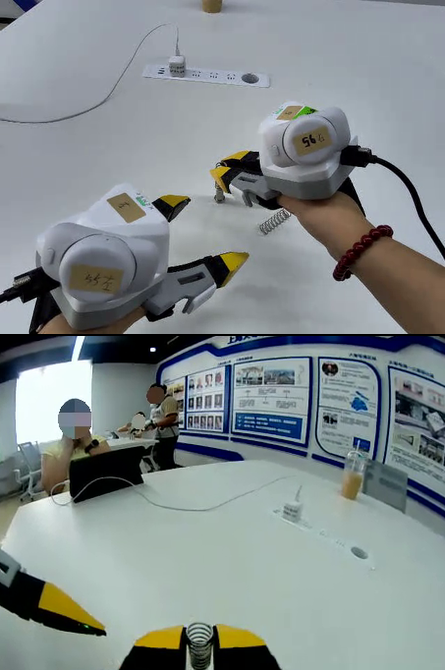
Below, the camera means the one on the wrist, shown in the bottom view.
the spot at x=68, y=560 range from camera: 0.24 metres
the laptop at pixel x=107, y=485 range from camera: 0.52 metres
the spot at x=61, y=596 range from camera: 0.09 metres
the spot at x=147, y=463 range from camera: 2.24 metres
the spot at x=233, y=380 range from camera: 2.58 metres
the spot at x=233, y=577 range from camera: 0.26 metres
